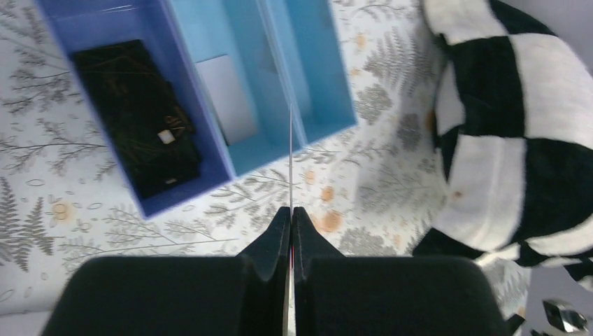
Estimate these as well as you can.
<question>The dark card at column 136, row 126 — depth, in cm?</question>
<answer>I'd estimate 25.5 cm.</answer>
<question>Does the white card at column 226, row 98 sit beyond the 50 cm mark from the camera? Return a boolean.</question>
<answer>false</answer>
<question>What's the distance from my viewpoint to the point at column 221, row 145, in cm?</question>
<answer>Looks like 23.7 cm.</answer>
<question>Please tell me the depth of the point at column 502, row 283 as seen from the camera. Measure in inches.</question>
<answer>Roughly 27.3 in.</answer>
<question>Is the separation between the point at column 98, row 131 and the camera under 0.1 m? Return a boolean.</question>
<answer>false</answer>
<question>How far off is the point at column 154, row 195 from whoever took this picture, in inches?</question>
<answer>10.5 in.</answer>
